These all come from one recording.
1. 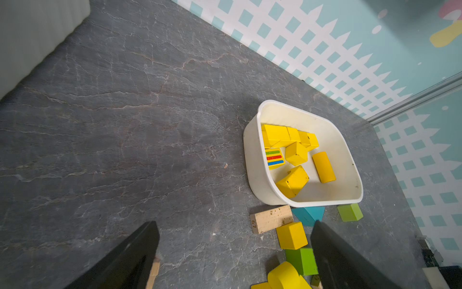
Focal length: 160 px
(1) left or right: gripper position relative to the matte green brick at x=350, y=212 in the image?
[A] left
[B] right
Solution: [A] left
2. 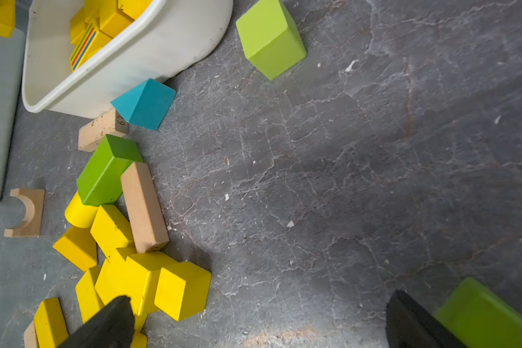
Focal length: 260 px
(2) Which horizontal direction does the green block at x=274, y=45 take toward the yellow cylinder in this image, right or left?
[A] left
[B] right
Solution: [A] left
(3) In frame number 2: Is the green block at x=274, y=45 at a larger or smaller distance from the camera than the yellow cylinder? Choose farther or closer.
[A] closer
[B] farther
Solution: [A] closer
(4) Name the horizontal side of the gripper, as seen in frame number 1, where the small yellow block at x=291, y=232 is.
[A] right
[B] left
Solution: [A] right
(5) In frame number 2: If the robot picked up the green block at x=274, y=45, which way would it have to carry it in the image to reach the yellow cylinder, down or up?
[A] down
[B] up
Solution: [A] down
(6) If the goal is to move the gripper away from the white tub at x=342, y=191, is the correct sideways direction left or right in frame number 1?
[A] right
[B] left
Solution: [B] left
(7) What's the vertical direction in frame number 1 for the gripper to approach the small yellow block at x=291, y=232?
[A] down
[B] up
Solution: [A] down
